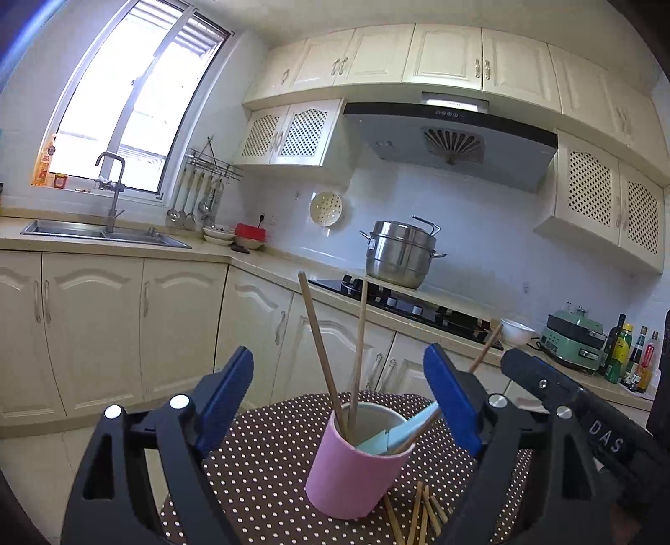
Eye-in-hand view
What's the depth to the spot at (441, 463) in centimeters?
Roughly 27.1 cm
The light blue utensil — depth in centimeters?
Roughly 19.2 cm
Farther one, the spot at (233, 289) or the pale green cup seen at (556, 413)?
I don't see the pale green cup anywhere in the frame.
